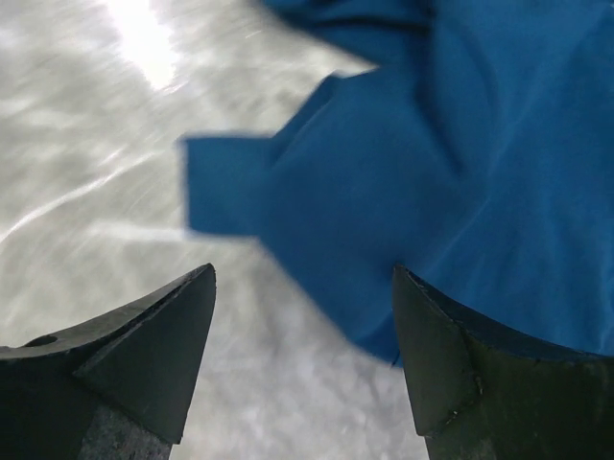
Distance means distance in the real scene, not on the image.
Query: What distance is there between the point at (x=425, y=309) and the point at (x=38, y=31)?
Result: About 182mm
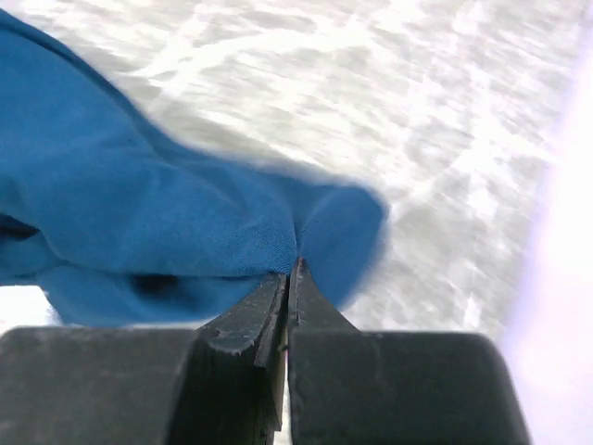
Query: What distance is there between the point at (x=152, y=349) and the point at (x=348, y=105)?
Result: About 344mm
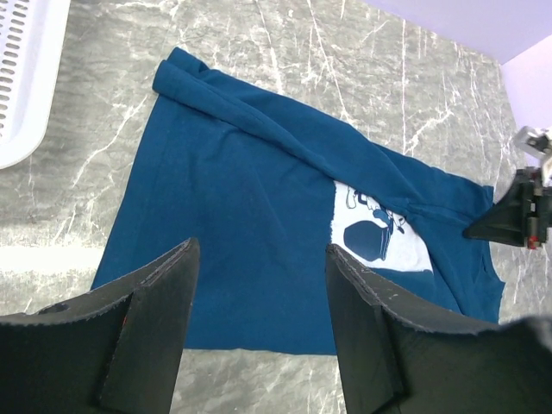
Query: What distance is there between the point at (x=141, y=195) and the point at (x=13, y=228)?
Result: About 111mm
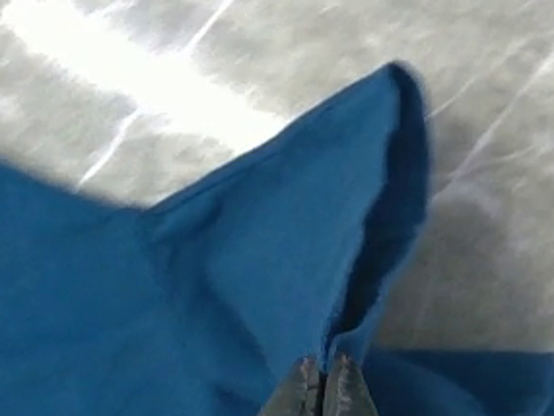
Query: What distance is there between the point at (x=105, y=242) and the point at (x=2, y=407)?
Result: About 85mm
